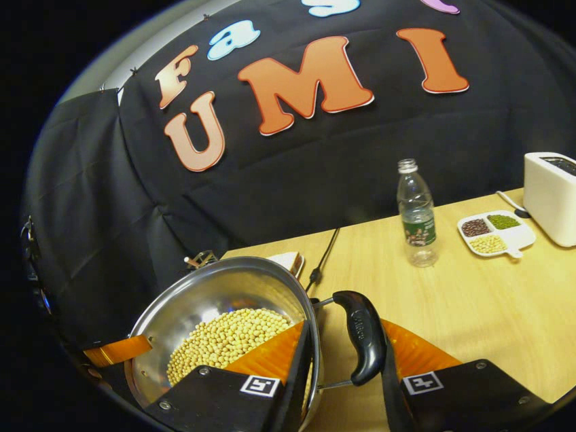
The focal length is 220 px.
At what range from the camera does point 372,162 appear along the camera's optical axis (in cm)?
57.3

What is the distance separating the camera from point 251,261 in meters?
0.22

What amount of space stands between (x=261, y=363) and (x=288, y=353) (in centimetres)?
1.7

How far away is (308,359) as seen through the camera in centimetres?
9.2

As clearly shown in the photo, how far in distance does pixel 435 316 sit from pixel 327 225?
0.51 m

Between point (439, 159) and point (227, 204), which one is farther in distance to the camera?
point (227, 204)

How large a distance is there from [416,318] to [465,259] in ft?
0.54

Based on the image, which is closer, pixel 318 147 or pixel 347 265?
pixel 347 265

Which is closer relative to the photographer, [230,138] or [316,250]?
[316,250]

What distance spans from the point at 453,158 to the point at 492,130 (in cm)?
18.5

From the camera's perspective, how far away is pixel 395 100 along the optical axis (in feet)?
1.52

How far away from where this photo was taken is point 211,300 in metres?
0.25

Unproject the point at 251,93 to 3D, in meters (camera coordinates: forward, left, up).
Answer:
(0.573, 0.138, 0.428)

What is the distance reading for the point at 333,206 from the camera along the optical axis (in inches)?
26.79

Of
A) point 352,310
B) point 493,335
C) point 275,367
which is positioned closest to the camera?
point 275,367

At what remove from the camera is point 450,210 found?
0.45 metres

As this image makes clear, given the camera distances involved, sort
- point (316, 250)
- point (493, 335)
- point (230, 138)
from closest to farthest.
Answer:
point (493, 335)
point (316, 250)
point (230, 138)

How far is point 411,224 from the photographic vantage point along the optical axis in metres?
0.31

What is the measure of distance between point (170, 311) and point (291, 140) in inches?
22.49

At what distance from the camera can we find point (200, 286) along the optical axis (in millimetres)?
254

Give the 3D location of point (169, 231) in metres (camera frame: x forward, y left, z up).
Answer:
(0.871, 0.541, -0.071)

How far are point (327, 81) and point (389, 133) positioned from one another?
0.811 feet

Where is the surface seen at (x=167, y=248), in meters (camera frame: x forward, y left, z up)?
(0.862, 0.554, -0.150)
